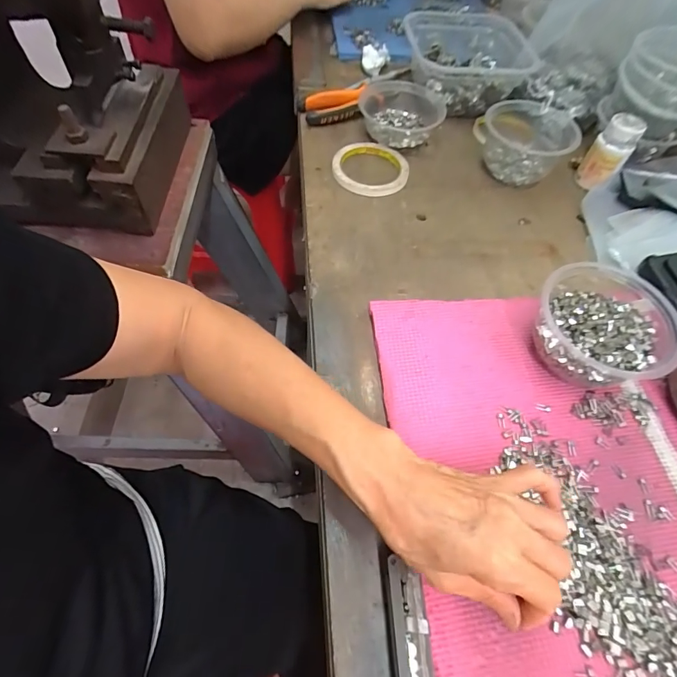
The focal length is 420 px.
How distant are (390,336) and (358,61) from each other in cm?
54.5

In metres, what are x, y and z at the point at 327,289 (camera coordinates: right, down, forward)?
(-0.012, -0.052, 0.440)

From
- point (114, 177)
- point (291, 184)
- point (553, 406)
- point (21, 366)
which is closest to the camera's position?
point (21, 366)

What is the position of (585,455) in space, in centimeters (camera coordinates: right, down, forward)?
(20.5, 9.7, 34.7)

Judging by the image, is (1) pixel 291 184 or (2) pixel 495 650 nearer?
(2) pixel 495 650

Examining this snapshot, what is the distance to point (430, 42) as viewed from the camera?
676 millimetres

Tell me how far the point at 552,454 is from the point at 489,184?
0.362m

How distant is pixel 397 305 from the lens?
1.353 ft

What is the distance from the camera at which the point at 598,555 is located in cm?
30.1

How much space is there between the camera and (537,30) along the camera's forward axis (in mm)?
589

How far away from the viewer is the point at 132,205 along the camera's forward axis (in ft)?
1.544

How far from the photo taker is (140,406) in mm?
1037

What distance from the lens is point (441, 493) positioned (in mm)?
254

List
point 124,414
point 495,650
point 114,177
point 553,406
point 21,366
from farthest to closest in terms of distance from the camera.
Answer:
1. point 124,414
2. point 114,177
3. point 553,406
4. point 495,650
5. point 21,366

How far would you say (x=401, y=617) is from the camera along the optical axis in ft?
0.869

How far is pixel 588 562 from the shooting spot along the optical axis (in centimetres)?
29.8

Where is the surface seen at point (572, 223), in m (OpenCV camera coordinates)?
(0.289, -0.142, 0.514)

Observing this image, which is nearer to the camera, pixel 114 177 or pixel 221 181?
pixel 114 177

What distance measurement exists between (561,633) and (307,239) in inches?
16.09

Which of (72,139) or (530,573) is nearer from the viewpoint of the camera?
(530,573)

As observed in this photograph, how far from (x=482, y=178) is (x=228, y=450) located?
0.696 metres

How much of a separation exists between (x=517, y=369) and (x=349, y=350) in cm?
15.7

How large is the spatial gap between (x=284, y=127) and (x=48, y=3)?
0.473m
